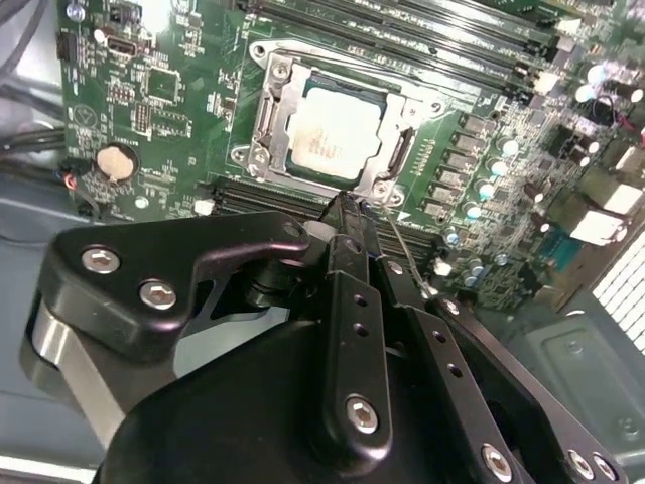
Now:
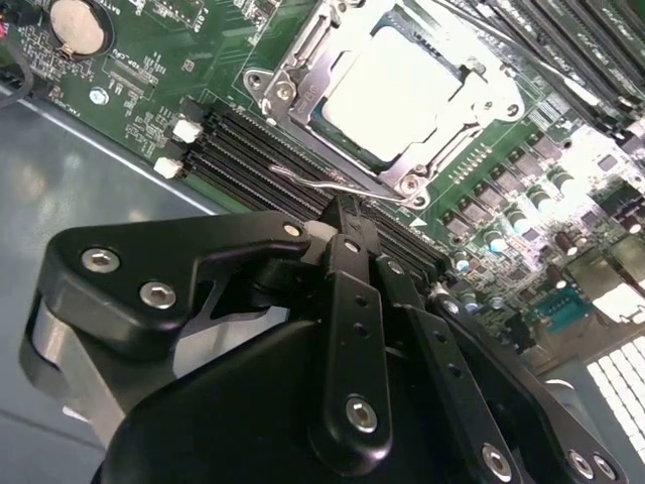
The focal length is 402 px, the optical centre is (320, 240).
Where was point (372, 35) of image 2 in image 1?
[305, 97]
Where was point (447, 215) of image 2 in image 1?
[423, 202]
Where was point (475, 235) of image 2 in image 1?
[454, 210]
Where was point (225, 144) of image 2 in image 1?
[234, 206]
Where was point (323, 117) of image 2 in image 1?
[294, 164]
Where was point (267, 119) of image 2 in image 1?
[257, 178]
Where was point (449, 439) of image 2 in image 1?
on the gripper
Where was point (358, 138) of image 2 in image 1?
[326, 170]
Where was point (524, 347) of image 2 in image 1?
[535, 291]
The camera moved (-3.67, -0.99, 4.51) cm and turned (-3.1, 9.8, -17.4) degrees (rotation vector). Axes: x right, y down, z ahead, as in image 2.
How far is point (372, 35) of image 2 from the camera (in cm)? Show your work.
Same point in image 1: (305, 97)
Lens distortion: small
Corrected for the turn = (305, 97) rotated by (3.1, -9.8, 17.4) degrees = (284, 62)
Shift in x = 284 - 372 = -88 px
Pixels from centre = 284 - 320 = -36 px
Depth = (focal length * move right - pixels from centre * move ahead) / shift = (402 * (-3.67) - (-36) * 4.51) / (-88) = (-1475.34 - (-162.36)) / (-88) = -1312.98 / (-88) = 14.9 cm
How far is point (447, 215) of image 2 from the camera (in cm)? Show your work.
Same point in image 1: (423, 202)
Lens distortion: small
Corrected for the turn = (423, 202) rotated by (3.1, -9.8, 17.4) degrees = (363, 203)
Shift in x = 363 - 447 = -84 px
Pixels from centre = 363 - 320 = 43 px
Depth = (focal length * move right - pixels from centre * move ahead) / shift = (402 * (-3.67) - 43 * 4.51) / (-84) = (-1475.34 - 193.93) / (-84) = -1669.27 / (-84) = 19.9 cm
